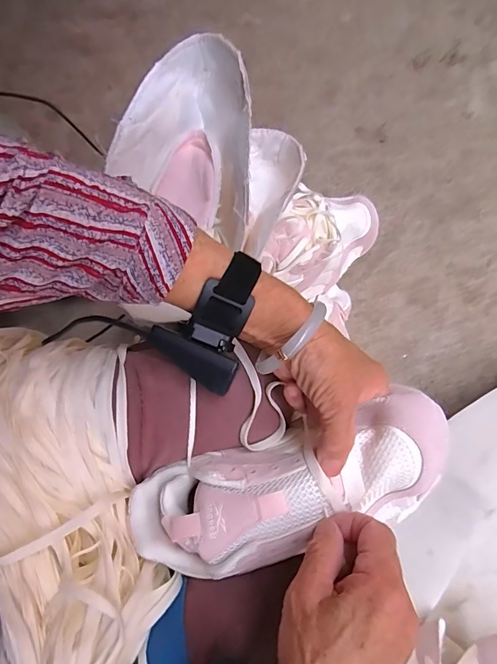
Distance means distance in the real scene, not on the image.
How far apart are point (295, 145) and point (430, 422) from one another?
25.5cm

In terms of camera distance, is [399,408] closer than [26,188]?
No

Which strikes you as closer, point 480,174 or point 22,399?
point 22,399

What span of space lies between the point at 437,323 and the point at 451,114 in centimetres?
44.0

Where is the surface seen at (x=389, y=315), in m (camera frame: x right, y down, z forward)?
(0.255, -0.031, 0.764)

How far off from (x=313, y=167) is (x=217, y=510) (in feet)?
2.406

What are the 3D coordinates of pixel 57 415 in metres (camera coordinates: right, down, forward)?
(-0.152, 0.066, 0.334)

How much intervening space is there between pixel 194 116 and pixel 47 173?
20.0 centimetres

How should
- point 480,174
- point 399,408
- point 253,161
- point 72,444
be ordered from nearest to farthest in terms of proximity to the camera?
point 399,408, point 72,444, point 253,161, point 480,174

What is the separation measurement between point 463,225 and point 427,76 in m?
0.338

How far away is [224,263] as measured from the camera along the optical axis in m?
0.275

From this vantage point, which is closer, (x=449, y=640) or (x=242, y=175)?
(x=242, y=175)

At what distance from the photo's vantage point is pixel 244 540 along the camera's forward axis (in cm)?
29.1

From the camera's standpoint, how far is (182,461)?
0.350m

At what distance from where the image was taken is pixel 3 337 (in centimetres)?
38.5

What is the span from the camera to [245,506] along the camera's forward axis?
293mm

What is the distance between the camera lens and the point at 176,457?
33.9 cm

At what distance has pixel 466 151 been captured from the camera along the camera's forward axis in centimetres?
82.5

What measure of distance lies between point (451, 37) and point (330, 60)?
255 millimetres

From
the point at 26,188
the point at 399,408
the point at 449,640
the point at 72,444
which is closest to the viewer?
the point at 26,188

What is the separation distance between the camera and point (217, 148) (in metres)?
0.371

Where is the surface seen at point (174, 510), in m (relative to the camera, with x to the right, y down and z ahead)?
(-0.056, 0.136, 0.322)

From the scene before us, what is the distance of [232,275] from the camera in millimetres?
277
